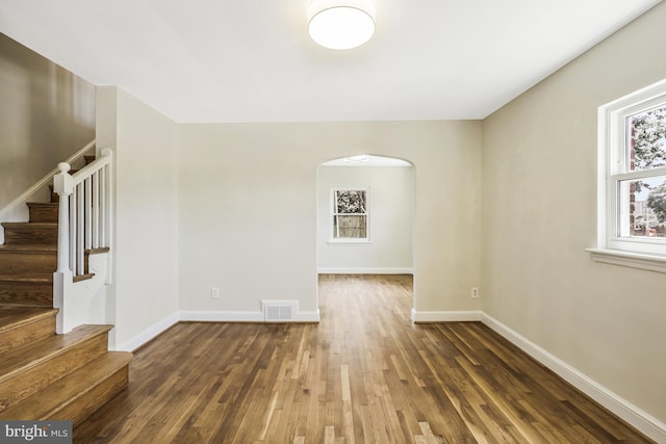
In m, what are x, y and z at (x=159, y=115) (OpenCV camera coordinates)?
(-1.97, -1.21, 3.31)

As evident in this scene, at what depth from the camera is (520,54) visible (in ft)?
7.17

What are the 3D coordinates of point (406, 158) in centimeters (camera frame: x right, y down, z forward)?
(92, -80, 367)

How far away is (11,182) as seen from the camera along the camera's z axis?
284 cm

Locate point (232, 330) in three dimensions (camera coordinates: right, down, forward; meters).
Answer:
(-1.18, 1.28, 3.43)

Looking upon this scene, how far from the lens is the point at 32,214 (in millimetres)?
2854

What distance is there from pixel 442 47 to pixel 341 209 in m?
5.06

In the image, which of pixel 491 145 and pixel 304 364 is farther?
pixel 491 145

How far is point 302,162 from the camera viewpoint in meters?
3.67

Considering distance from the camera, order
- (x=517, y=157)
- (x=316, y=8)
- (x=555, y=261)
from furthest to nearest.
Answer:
(x=517, y=157), (x=555, y=261), (x=316, y=8)

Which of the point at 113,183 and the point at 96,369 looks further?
the point at 113,183

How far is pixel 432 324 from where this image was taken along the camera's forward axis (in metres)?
3.58

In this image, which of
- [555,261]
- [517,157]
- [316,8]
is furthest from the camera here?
[517,157]

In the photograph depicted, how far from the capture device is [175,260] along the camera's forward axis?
3.64 metres

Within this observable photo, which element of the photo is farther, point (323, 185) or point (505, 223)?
point (323, 185)

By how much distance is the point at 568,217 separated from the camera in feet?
7.72

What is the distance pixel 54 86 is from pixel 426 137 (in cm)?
435

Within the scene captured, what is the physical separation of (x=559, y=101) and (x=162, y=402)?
385cm

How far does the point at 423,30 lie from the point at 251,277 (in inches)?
122

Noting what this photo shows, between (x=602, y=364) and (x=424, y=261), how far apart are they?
6.09 ft

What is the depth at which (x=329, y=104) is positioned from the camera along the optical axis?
311 cm

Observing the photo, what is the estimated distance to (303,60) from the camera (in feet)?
7.41

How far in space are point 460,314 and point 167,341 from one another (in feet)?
11.2
